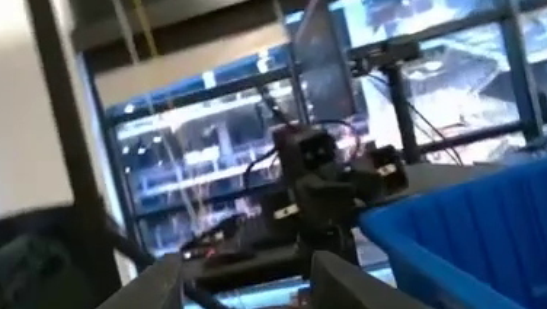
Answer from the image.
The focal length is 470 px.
Could you work out the distance between the surface at x=114, y=161 and the surface at x=175, y=24? -> I get 1.13 meters.
Could you work out the distance between the surface at x=93, y=53 and the surface at x=517, y=9? -> I get 3.10 meters.
Could you work out the distance between the surface at x=485, y=80 and the surface at x=480, y=13? -> I get 0.48 meters.
Determine whether the surface at x=485, y=80 is located at a distance greater than 2 meters from the camera. Write 1 for yes and 0 for no. -> 1
So how much further back is the surface at x=114, y=161 than the surface at x=72, y=110, then? -> Roughly 2.81 meters.
What distance separates the surface at x=175, y=24 from the camera? -> Looks like 3.55 meters.
